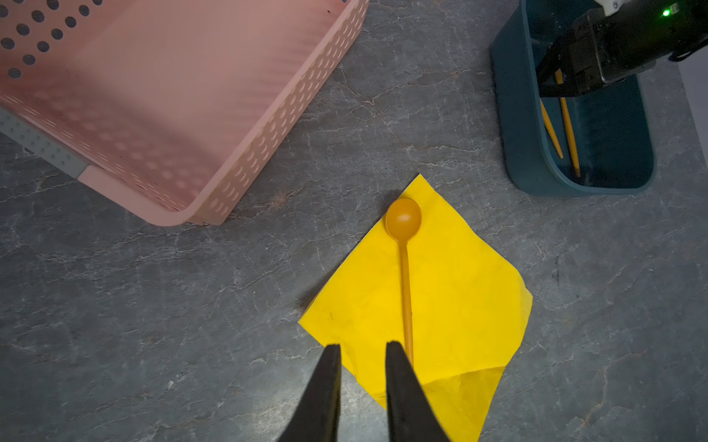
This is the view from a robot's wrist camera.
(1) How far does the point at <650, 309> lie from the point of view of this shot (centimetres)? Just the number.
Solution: 33.9
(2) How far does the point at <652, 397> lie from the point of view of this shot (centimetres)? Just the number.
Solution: 31.7
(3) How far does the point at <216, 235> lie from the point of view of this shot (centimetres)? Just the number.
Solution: 23.7
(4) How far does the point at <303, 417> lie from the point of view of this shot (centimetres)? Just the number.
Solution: 6.4
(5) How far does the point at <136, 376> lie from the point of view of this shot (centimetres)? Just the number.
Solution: 20.8
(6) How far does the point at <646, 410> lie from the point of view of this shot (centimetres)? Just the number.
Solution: 31.2
